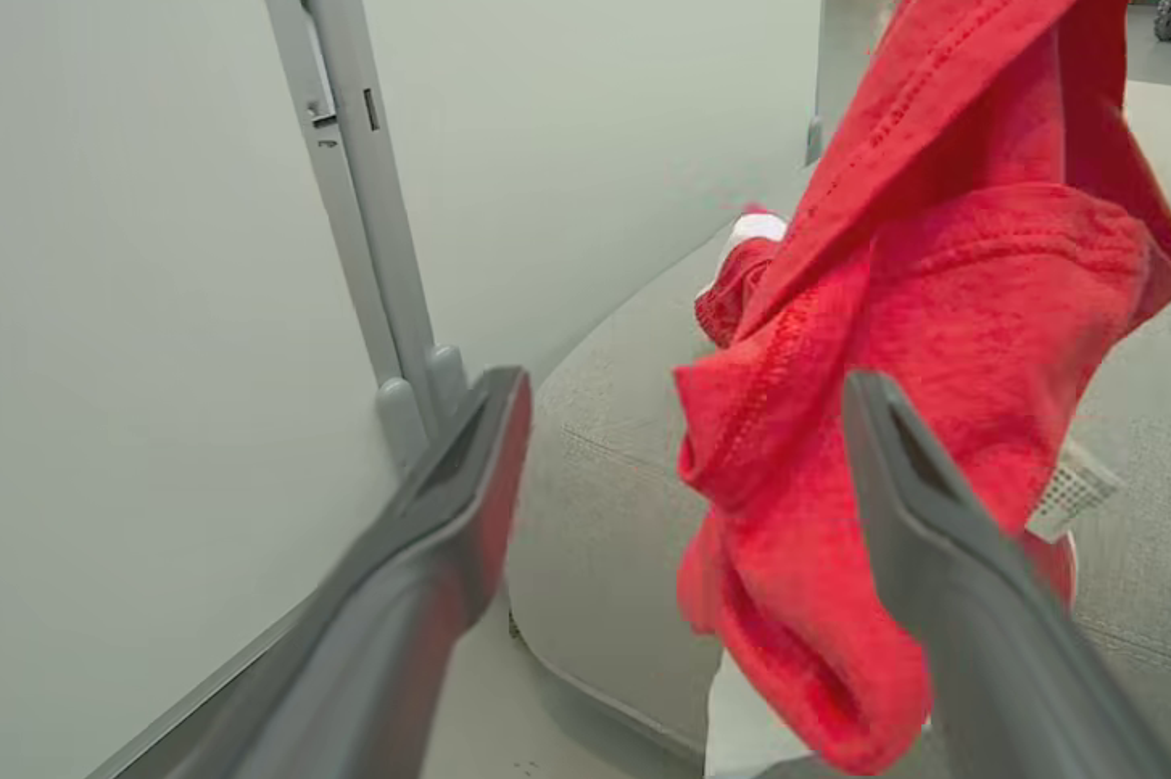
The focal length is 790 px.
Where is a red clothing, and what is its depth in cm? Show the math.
Position in the image: (967, 266)
Edges: (804, 199), (1092, 370)
Apparent span = √((1092 - 804)² + (370 - 199)²) = 335 px
Actual span ≈ 8.9 cm
Depth = focal length · actual span / apparent span = 790 · 8.9 / 335 = 21.0 cm
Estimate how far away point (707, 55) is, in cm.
105.2
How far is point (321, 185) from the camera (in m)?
0.659
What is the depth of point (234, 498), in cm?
66.7
